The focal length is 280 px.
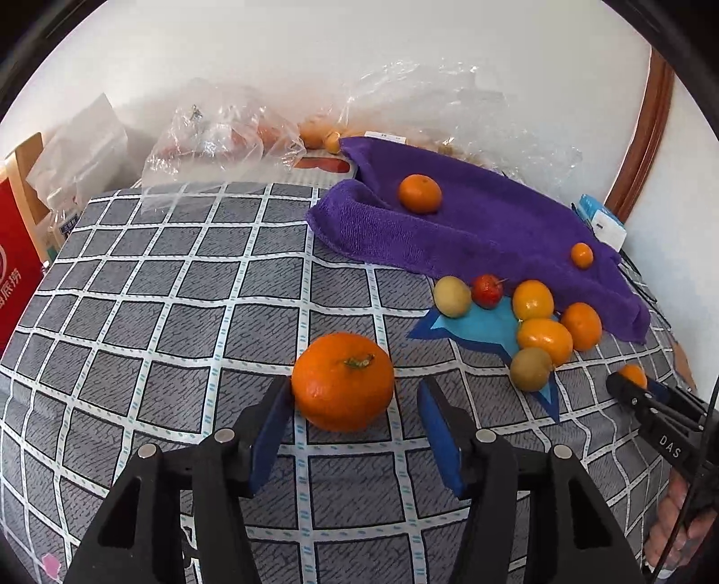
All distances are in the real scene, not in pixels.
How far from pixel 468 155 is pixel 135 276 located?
0.416 metres

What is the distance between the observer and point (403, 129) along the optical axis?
338 millimetres

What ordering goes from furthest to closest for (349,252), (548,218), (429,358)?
(548,218)
(349,252)
(429,358)

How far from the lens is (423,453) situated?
109 mm

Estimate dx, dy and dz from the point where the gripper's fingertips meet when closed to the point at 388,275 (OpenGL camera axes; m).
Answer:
(0.022, 0.058, -0.050)

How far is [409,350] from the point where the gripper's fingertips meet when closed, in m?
0.036

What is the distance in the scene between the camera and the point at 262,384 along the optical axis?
11.8 cm

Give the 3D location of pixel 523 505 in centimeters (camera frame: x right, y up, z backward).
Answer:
(8.2, -9.4, -9.0)

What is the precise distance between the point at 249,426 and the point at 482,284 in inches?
6.33

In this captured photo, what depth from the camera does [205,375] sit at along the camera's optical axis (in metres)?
0.116

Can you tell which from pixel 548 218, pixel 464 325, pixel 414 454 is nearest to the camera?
pixel 414 454

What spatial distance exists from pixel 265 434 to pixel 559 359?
16.7 centimetres

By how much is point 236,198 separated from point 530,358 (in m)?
0.249

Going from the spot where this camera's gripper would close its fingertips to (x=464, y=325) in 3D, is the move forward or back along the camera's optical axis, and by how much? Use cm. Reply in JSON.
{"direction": "forward", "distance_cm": 3.4}

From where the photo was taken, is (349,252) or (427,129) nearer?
(349,252)

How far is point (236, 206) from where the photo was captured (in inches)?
8.05

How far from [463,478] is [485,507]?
0.015 m

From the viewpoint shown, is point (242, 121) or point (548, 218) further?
point (548, 218)

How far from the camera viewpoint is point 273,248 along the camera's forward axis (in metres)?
0.177

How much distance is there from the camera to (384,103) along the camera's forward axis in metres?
0.321

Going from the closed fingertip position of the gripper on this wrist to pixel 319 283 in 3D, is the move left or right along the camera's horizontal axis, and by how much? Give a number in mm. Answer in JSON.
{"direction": "left", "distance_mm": 21}

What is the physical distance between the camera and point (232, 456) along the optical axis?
67 millimetres

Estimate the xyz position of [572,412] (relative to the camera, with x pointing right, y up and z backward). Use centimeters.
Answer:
(14.2, -6.6, -13.0)

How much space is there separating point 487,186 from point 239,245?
1.021 feet

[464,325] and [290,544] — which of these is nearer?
[290,544]

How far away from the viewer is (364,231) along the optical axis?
0.571 feet

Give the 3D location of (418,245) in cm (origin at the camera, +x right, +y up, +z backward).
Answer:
(4.1, 4.3, -17.3)
